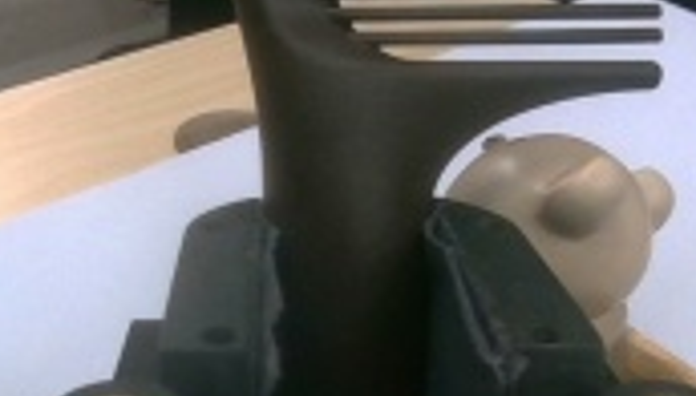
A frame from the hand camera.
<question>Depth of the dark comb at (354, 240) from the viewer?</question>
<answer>around 9.1 centimeters</answer>
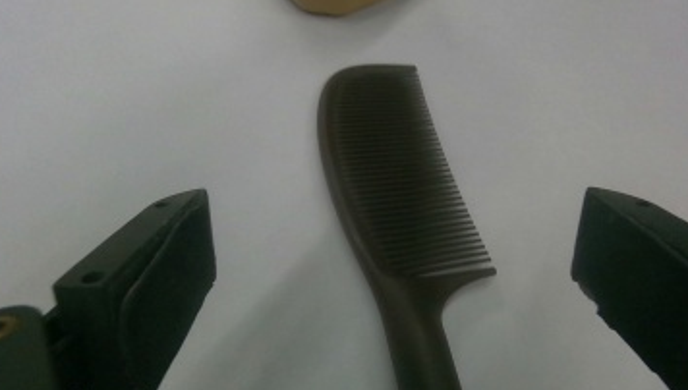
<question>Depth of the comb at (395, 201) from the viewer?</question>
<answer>around 16.5 centimeters</answer>
